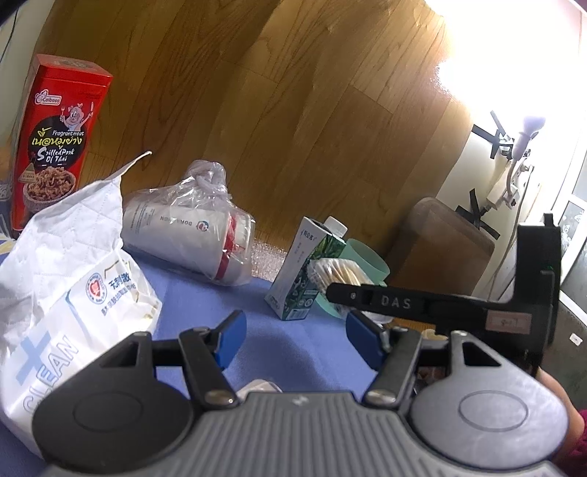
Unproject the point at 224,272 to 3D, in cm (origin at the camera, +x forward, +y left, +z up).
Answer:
(30.4, 8.7, -2.1)

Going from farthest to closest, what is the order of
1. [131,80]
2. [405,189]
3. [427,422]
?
[405,189] > [131,80] > [427,422]

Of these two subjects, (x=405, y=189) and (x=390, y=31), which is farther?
(x=405, y=189)

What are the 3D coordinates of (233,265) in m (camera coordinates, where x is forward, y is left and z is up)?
(0.304, 0.076, -0.014)

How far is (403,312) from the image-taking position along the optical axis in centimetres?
17.4

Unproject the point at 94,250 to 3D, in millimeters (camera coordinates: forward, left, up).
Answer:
(129, 122, 1)

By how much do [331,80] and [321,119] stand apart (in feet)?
0.203

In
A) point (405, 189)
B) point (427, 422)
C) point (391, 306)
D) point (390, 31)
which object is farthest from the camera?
point (405, 189)

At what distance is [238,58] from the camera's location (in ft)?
0.926

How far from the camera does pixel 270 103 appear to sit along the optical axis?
328 millimetres

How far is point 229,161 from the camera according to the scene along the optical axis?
355 mm

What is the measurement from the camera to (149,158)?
320 millimetres

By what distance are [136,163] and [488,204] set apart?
0.686 metres

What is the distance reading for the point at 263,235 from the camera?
0.421 meters

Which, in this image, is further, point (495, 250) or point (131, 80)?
point (495, 250)

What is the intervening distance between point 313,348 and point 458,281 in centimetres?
44.5

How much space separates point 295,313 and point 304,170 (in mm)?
204

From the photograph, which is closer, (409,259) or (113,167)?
(113,167)

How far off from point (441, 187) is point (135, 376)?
54.1 cm

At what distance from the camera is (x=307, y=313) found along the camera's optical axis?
1.134 feet

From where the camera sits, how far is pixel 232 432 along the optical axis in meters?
0.046

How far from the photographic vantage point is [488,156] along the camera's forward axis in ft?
1.507

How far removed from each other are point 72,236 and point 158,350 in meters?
0.081
